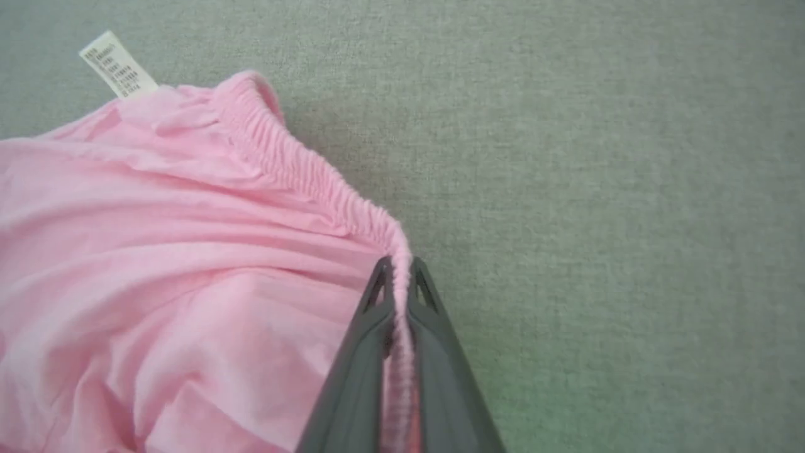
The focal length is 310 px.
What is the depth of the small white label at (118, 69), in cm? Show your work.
True size ~ 2.1 cm
Opposite edges: (105, 81), (132, 57)
Size in the image = sqrt((132 - 105)**2 + (81 - 57)**2) = 36 px
Distance = focal length * true size / size in the image = 310 * 2.1 / 36 = 18.1 cm
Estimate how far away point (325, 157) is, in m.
0.135
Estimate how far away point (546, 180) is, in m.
0.119
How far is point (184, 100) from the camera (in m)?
0.134
